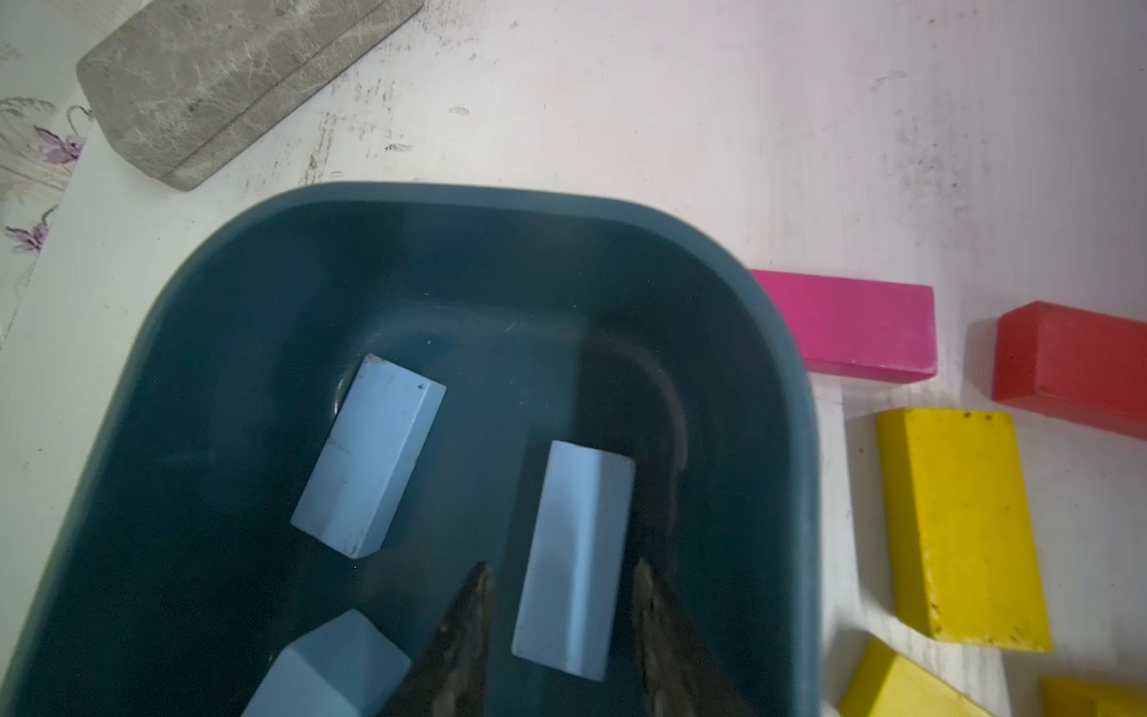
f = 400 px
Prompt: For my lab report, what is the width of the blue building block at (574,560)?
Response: 29 mm

